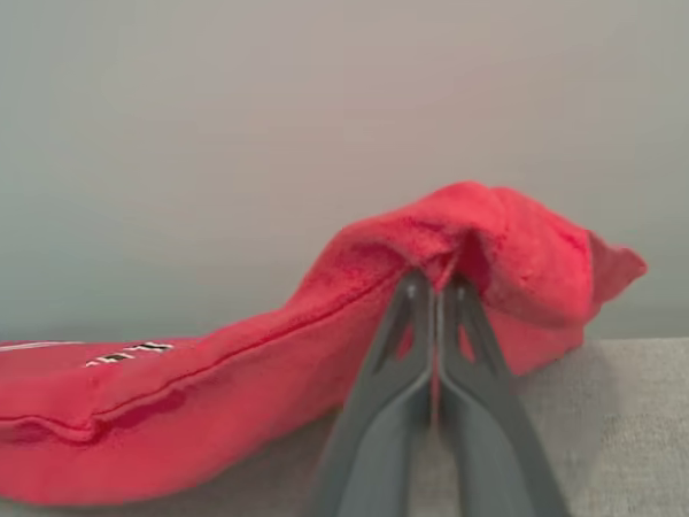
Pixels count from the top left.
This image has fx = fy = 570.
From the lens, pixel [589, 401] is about 0.227 m away.
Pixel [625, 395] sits 0.226 m from the camera.
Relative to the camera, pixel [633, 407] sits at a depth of 0.219 m.
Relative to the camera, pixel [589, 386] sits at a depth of 0.235 m.
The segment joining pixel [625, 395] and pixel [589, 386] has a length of 0.015 m.
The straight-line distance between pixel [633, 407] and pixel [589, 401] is 0.017 m.
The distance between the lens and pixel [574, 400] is 0.230 m.
